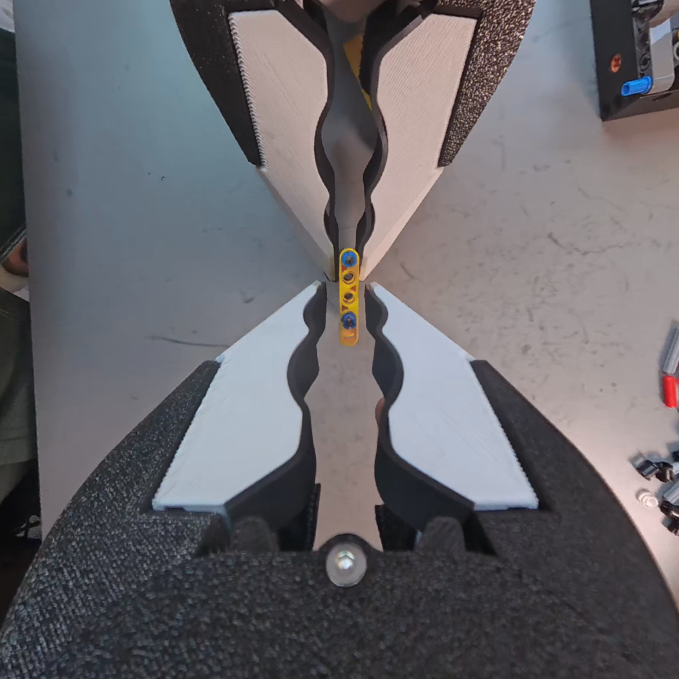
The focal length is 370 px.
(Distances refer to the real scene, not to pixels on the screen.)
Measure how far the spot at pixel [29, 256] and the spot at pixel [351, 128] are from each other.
17.4 cm
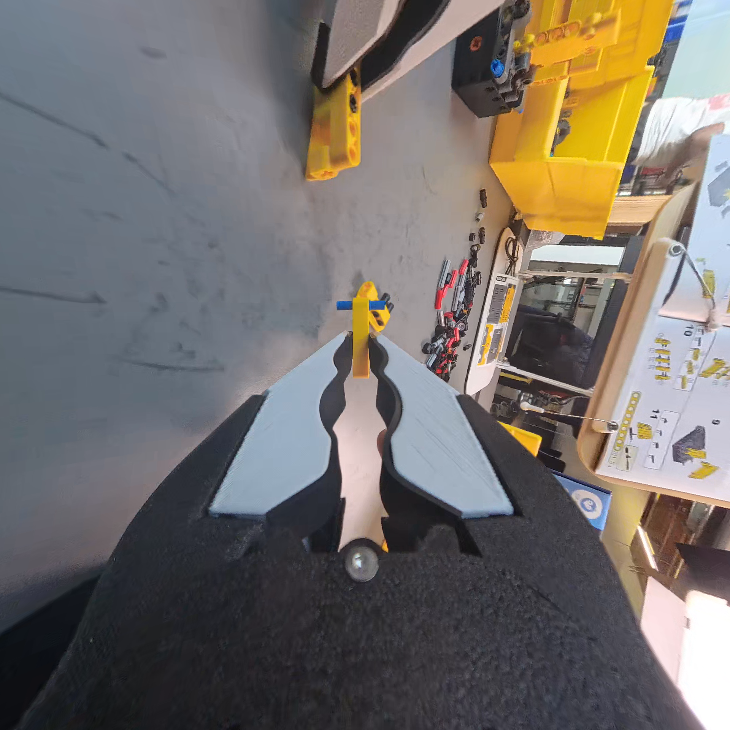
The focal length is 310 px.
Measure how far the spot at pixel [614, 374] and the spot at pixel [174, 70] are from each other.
43.3 cm
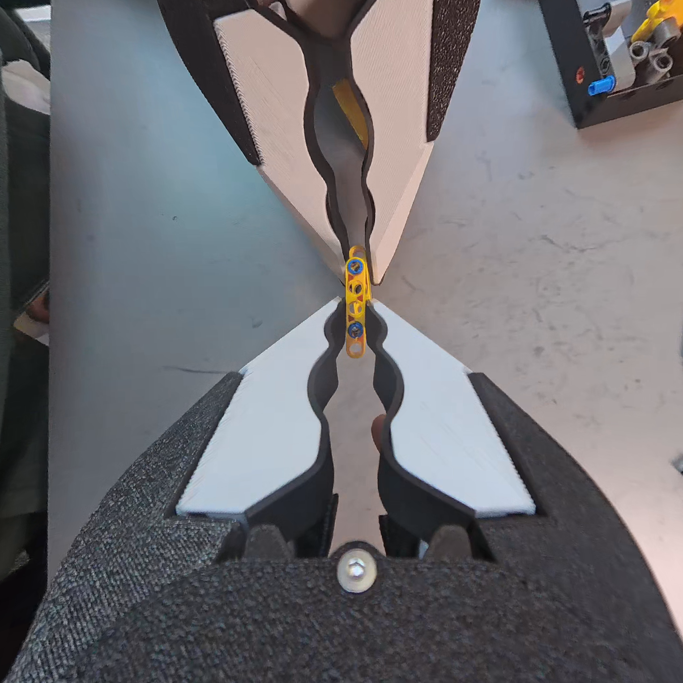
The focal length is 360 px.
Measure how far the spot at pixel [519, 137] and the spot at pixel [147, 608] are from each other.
22.3 cm
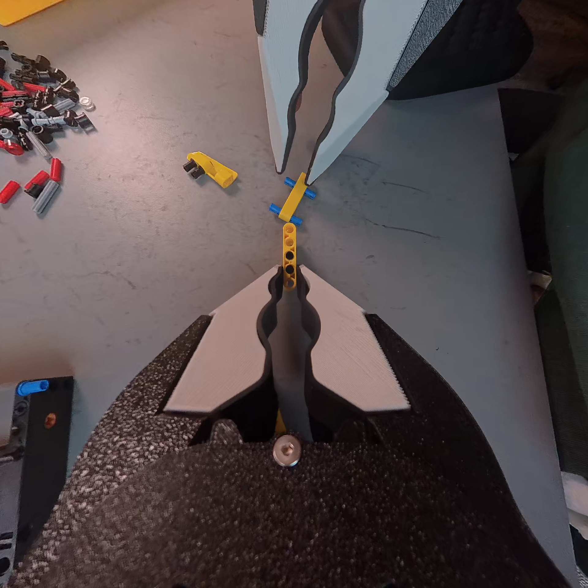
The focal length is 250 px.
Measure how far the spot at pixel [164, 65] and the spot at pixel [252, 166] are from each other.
11.8 cm
